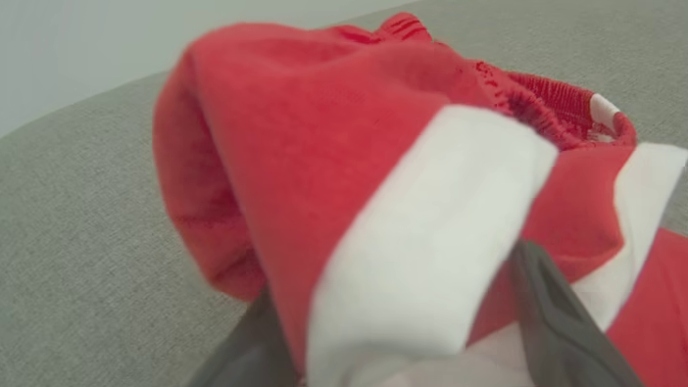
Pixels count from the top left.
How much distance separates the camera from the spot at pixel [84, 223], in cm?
Somewhere near 20.5 centimetres.

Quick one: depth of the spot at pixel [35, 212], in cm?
22.0 centimetres.

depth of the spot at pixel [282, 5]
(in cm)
It's roughly 53.1 centimetres from the lens.

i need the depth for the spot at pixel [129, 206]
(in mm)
That's 208 millimetres.

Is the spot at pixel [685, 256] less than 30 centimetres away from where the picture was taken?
yes

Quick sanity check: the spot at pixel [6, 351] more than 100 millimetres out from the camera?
yes

